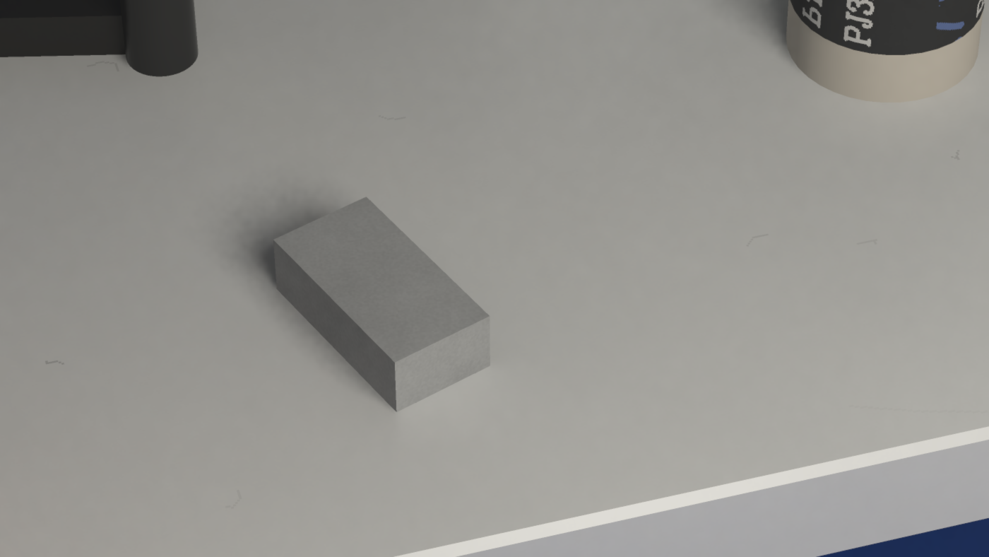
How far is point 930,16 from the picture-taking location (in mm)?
795

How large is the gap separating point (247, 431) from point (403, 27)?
14.7cm

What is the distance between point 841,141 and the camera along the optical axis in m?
0.80

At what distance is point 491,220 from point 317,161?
0.155 feet

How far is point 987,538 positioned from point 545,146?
1082 millimetres

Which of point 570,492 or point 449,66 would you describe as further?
point 449,66

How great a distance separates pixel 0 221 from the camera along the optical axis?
782mm

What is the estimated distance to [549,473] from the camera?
0.72 meters

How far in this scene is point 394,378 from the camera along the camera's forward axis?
727mm

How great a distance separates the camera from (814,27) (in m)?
0.81

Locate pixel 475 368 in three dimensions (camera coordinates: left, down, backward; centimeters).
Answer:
(0.4, 2.0, -74.2)

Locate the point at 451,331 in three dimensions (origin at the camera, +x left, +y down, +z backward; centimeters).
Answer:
(1.0, 1.2, -73.1)

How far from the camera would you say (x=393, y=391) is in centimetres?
73.0

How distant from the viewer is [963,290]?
2.501ft

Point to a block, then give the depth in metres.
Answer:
(382, 303), 0.737 metres

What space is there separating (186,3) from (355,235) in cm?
9.2

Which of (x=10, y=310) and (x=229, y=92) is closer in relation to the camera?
(x=10, y=310)

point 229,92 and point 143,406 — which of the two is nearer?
point 143,406
